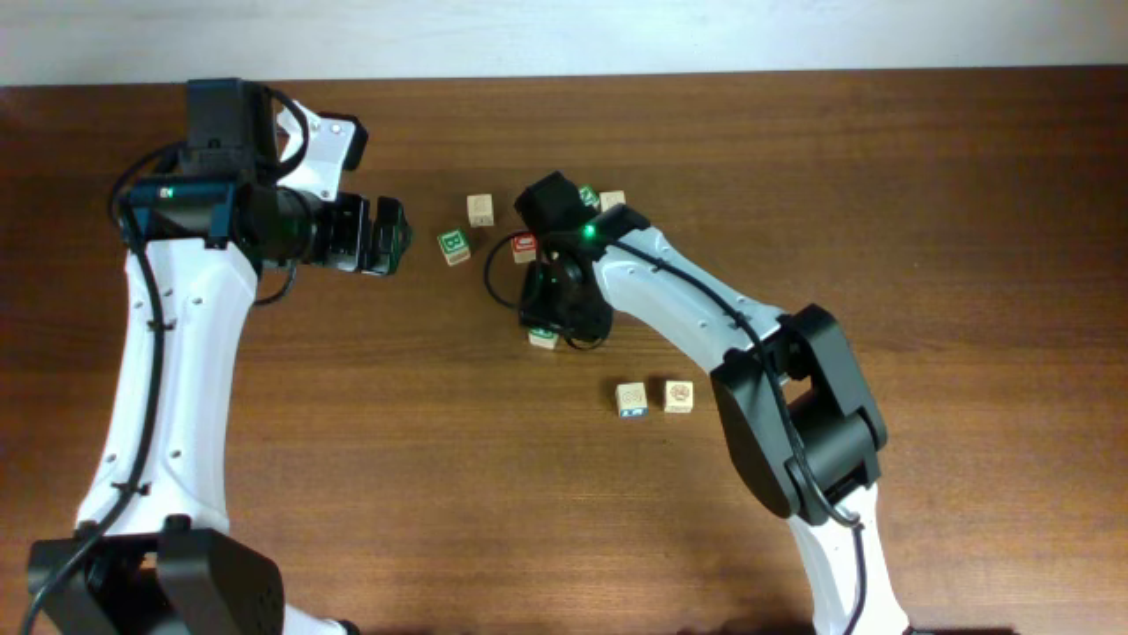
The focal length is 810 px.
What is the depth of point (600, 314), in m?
0.869
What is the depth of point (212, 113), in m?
0.559
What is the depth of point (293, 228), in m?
0.617
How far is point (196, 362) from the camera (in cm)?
45.5
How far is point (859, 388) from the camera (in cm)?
54.7
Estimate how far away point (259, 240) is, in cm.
54.0
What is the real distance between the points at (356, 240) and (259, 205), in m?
0.148
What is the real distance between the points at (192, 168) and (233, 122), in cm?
4.3
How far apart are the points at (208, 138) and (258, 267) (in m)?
0.105
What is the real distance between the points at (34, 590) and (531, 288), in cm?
53.9
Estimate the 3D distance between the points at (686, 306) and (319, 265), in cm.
31.2
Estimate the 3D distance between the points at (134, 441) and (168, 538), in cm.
6.1
